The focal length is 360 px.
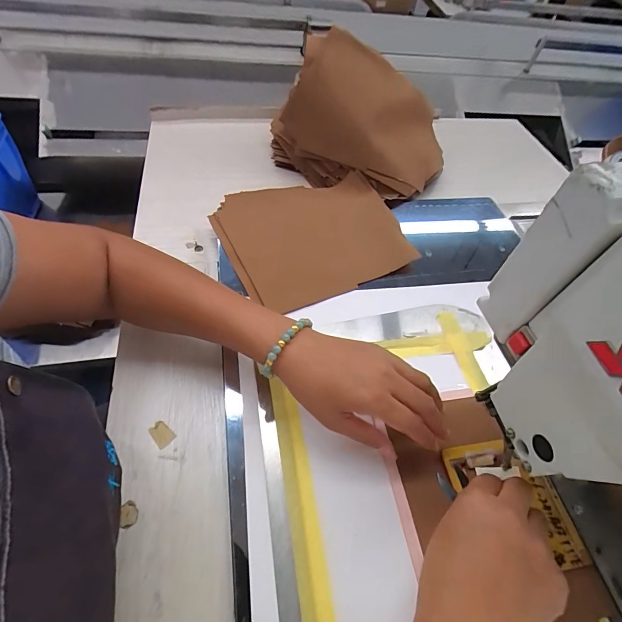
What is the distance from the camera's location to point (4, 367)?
214mm

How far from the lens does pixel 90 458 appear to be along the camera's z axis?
0.238 meters

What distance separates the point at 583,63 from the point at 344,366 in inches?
58.50

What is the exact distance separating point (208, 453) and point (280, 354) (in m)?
0.128

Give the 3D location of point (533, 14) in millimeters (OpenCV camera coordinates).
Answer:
(966, -1290, 1552)

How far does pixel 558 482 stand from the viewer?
0.318 m

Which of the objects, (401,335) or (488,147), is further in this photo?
(488,147)

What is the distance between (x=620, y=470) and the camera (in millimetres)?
189

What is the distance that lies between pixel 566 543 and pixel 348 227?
0.403 m

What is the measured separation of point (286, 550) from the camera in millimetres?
283

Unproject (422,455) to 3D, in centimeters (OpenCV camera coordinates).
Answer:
(10.5, 13.6, 33.5)

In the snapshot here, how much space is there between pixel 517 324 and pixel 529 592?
166 millimetres

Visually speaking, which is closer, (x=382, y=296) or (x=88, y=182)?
(x=382, y=296)

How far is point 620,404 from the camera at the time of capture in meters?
0.181

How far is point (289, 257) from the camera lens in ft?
1.524

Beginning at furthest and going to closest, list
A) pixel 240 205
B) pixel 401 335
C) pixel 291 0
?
pixel 291 0
pixel 240 205
pixel 401 335

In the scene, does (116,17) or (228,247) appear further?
(116,17)

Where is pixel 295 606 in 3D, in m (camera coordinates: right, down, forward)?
(-0.011, 0.217, 0.262)

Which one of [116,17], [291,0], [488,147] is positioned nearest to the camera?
[488,147]

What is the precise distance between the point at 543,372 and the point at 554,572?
0.122m

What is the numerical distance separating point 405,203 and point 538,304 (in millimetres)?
374

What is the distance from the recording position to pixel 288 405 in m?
0.349

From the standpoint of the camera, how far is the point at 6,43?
896 mm
